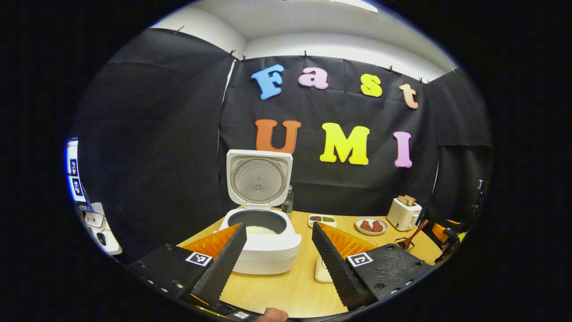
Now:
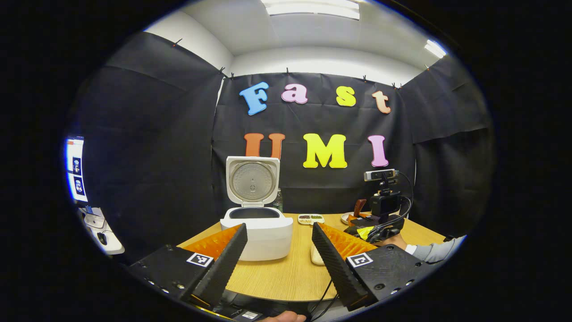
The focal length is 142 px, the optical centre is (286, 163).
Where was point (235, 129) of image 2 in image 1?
[245, 115]
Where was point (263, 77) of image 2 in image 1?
[278, 60]
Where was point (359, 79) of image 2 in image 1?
[385, 69]
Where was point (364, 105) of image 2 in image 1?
[391, 97]
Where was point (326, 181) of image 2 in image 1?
[344, 178]
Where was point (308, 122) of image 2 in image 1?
[328, 110]
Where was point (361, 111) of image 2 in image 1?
[387, 103]
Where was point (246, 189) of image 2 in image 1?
[250, 189]
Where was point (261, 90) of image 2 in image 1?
[275, 73]
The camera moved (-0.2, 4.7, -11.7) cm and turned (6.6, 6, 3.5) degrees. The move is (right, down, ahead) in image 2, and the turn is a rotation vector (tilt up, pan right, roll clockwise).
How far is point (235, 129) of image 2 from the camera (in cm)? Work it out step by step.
Same point in image 1: (245, 115)
Lens distortion: too large to triangulate
Depth by eye ≈ 106.6 cm
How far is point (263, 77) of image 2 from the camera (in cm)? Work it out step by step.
Same point in image 1: (278, 60)
Lens distortion: too large to triangulate
Depth by eye ≈ 108.4 cm
